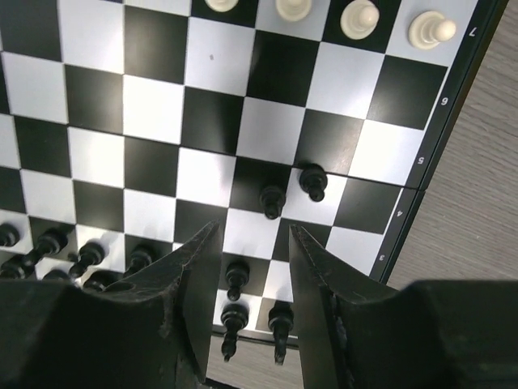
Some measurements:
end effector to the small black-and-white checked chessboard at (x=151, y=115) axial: 5.7 cm
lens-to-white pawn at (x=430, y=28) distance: 13.1 cm
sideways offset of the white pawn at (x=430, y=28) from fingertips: right 7.4 cm
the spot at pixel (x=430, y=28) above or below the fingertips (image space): above
